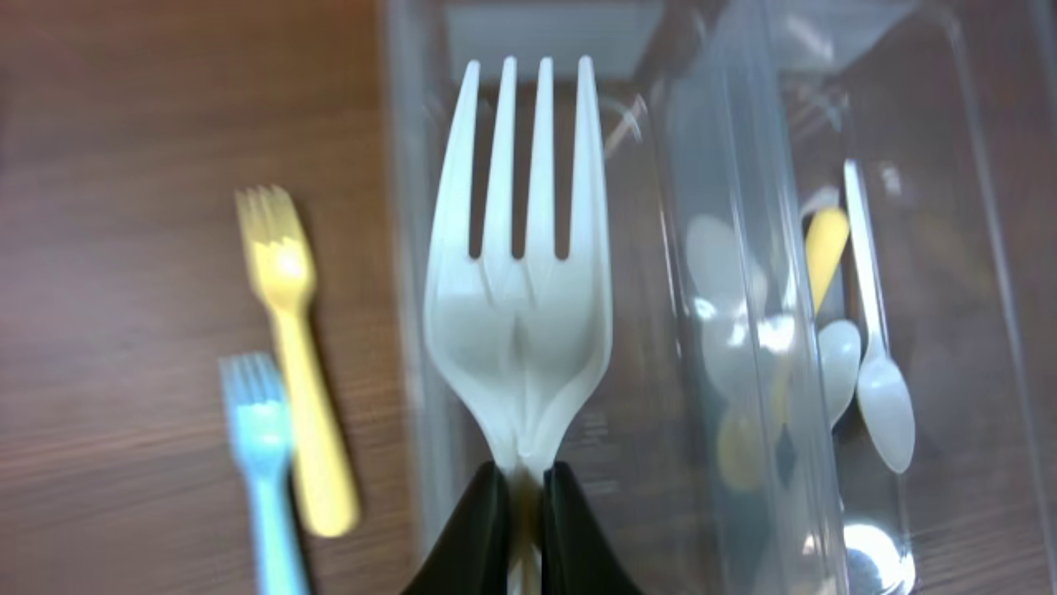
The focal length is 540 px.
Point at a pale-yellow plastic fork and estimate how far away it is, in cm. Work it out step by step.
Position in the image: (281, 266)
Endpoints: (264, 187), (334, 536)
Apparent span = √((334 - 264)² + (536 - 187)²) = 356 px
True span ≈ 16.7 cm
Depth = focal length · true span / apparent span = 540 · 16.7 / 356 = 25.3 cm
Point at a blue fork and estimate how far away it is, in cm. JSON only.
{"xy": [255, 395], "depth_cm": 24.6}
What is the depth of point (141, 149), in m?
0.25
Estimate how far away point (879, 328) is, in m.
0.29
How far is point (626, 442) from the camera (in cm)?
27.3
